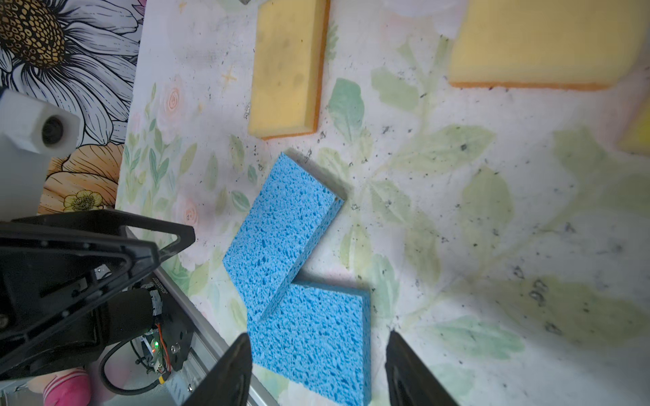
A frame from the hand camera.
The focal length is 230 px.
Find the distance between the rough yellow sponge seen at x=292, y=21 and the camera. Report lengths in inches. Roughly 7.5 in.
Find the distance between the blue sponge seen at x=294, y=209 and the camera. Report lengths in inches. Roughly 7.4 in.
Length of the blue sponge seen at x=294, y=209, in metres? close to 0.119 m
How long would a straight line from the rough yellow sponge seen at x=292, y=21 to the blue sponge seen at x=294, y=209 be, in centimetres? I'd say 14.8 cm.
